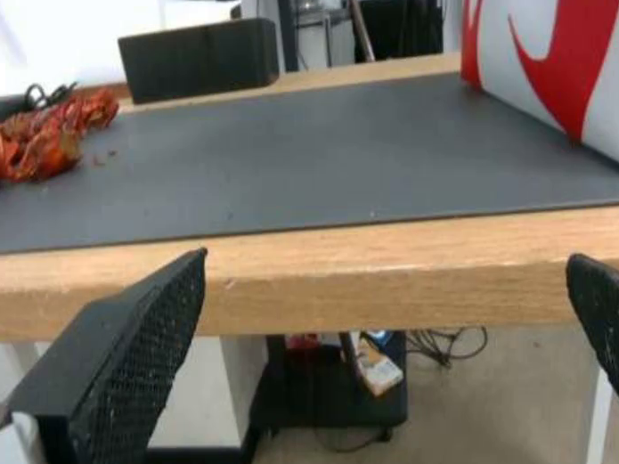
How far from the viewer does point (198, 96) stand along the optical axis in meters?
0.69

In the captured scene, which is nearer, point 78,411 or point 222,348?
point 78,411

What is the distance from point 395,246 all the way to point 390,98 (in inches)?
11.53

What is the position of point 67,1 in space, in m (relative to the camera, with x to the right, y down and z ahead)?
(-0.441, -0.317, 0.833)

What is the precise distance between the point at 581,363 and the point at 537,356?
12.3 cm

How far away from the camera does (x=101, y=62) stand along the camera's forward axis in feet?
2.79

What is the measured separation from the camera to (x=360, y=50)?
2.54 m

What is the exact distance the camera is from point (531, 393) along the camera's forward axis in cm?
116.4

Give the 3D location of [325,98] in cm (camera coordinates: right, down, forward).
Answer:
(2.0, -11.4, 49.6)

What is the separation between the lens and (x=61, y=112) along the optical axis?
509 millimetres

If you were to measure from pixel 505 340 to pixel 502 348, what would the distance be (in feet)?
0.12

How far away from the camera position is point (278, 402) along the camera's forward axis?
1.22 meters

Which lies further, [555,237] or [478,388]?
[478,388]

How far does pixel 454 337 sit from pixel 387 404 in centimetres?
38.6

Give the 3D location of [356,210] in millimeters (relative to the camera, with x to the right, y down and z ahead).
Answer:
(23, -7, 203)

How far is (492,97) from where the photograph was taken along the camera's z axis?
36.8 cm

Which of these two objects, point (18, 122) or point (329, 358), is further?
point (329, 358)

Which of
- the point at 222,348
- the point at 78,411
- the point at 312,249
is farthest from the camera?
the point at 222,348

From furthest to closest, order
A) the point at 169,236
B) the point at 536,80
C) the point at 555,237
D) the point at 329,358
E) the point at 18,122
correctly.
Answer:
the point at 329,358 > the point at 18,122 > the point at 536,80 > the point at 169,236 > the point at 555,237

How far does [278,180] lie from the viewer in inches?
10.44

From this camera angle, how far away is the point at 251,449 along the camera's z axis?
1.16m

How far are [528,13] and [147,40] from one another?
0.58 m

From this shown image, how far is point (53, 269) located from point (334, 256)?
137 millimetres
